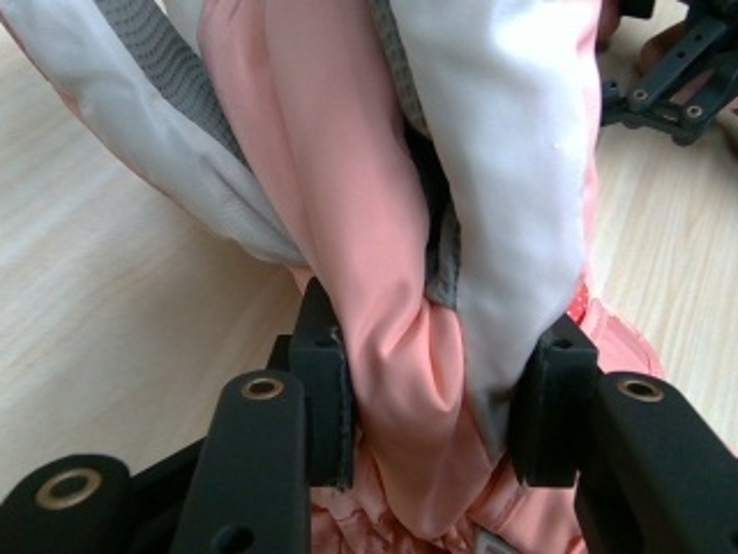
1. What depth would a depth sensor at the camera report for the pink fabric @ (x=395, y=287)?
3.0 inches
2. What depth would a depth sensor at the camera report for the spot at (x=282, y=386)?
2.8 inches
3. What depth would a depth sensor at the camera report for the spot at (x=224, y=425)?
2.4 inches
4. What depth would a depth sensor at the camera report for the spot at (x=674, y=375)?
9.1 inches
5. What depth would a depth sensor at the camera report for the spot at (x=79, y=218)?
6.1 inches
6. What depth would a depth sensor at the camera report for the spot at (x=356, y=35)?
2.7 inches
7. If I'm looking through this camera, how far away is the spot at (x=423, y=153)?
3.0 inches
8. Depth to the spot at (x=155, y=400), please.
5.8 inches
